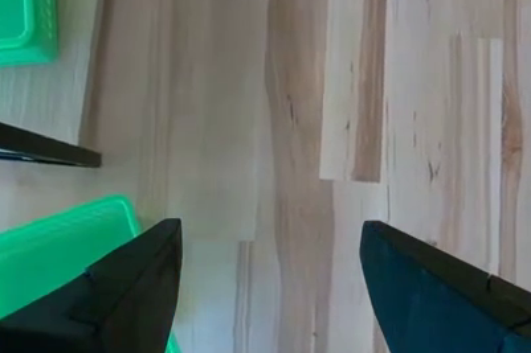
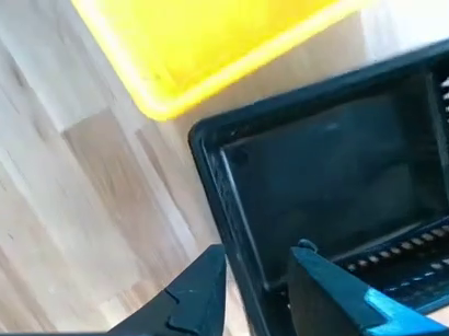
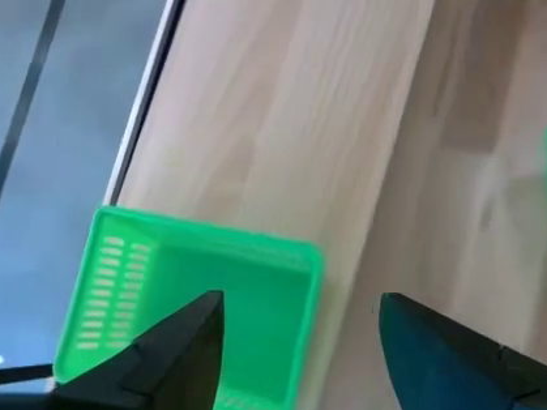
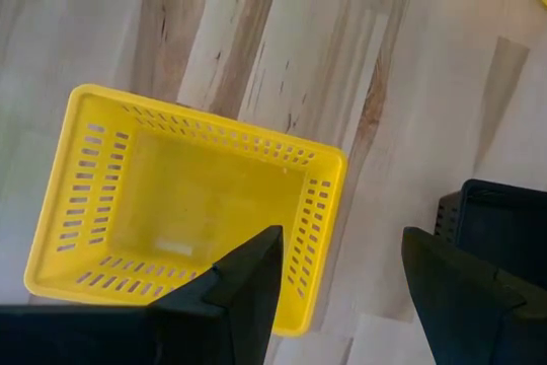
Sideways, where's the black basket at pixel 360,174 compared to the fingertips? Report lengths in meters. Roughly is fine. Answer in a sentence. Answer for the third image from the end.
That's 0.07 metres right.

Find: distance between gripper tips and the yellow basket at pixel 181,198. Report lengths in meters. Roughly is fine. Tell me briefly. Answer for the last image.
About 0.16 metres from the yellow basket at pixel 181,198.

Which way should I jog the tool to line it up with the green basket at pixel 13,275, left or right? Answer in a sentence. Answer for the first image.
That's left.

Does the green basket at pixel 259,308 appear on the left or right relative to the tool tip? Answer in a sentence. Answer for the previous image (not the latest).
It's left for the green basket at pixel 259,308.

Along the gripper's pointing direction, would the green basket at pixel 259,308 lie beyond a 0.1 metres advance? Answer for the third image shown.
Yep

